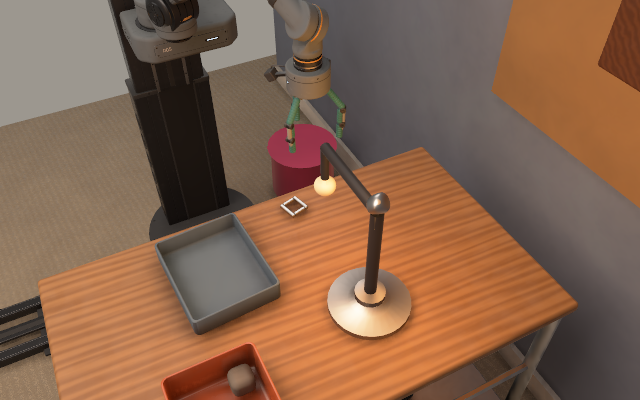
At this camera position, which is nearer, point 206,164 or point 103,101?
point 206,164

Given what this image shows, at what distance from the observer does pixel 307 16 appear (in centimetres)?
113.9

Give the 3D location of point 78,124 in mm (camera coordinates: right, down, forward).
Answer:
(-1340, -419, 3167)

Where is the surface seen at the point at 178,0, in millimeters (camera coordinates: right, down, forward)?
(-337, -475, 1358)

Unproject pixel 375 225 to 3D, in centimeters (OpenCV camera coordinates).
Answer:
(10.7, 4.9, 109.6)

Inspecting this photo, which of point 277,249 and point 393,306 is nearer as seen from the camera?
point 393,306

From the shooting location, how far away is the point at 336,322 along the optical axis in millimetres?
1252

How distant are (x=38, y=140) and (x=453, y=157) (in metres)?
2.250

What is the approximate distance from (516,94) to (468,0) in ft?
1.058

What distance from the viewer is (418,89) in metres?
2.094

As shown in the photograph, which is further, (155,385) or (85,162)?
(85,162)

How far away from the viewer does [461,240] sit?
1434 mm

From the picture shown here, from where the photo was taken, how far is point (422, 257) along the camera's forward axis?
1396 millimetres

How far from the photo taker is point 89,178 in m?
2.851

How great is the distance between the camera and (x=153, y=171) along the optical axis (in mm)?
2102

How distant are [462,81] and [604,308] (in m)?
0.802

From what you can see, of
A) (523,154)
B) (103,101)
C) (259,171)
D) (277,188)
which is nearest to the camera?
(523,154)

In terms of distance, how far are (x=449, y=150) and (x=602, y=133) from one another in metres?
0.692

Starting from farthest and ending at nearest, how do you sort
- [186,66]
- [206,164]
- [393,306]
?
[206,164] → [186,66] → [393,306]

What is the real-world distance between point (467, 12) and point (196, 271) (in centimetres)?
109.5

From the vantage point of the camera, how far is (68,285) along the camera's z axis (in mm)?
1343

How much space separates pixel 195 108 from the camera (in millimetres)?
1982

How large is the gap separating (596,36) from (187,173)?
56.61 inches
